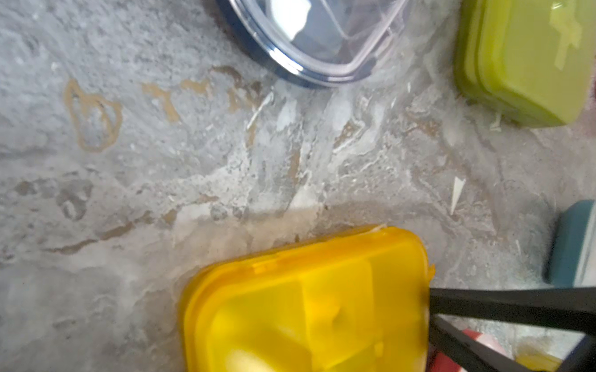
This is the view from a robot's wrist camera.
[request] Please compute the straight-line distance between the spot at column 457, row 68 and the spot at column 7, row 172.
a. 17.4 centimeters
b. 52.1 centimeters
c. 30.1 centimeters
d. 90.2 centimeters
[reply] a
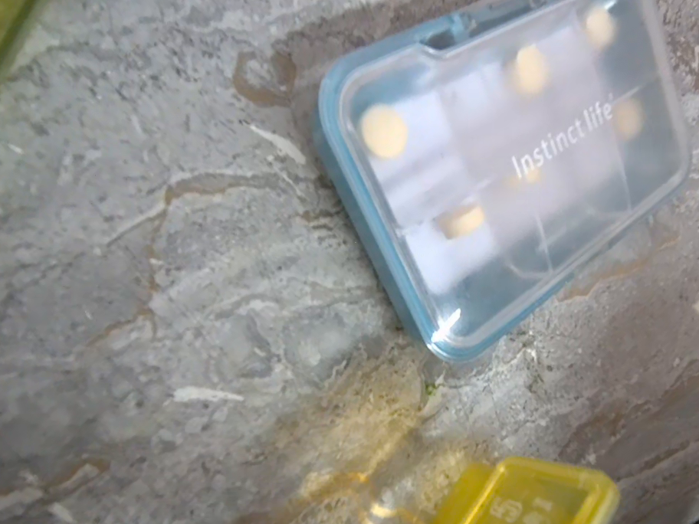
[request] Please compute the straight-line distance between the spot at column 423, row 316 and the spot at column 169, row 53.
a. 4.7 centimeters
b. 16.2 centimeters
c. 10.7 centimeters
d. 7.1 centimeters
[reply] d
